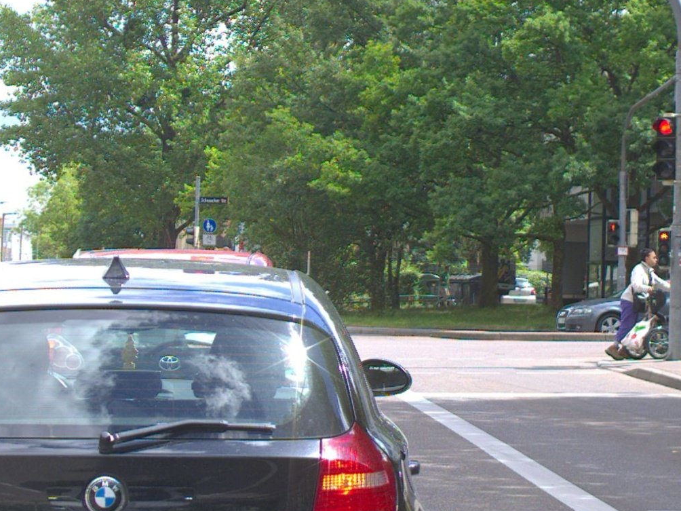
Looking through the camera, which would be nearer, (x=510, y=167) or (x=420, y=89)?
(x=510, y=167)

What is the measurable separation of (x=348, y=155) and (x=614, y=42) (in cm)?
950

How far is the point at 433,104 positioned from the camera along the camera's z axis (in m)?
65.2

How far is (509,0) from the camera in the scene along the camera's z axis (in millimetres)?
61504

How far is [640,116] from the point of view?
55.7m

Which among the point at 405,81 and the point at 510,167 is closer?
the point at 510,167

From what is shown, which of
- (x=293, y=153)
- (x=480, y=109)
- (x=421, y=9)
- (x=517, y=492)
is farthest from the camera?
(x=293, y=153)

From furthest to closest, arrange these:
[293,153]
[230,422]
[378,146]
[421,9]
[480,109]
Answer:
[293,153], [378,146], [421,9], [480,109], [230,422]

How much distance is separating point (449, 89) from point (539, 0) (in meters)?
3.64

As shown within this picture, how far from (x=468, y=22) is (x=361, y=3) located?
8913 mm

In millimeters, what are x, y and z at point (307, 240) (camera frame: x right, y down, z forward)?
(-1041, -456, 72953)

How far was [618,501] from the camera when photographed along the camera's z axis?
14028 mm

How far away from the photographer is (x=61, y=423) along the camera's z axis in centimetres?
609

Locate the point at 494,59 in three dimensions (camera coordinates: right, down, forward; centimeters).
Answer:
(389, -491, 5878)

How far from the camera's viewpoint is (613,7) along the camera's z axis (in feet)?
197

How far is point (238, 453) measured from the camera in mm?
5524

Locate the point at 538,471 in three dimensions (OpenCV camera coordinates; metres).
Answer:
(1.34, 1.45, 15.79)

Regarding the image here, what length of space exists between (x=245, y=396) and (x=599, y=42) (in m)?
52.2

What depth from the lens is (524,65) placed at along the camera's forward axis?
60.1 m

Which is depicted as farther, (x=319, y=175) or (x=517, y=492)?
(x=319, y=175)

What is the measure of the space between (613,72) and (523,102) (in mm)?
2324

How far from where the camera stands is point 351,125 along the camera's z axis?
70.9m

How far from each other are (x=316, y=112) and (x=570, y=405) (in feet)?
164
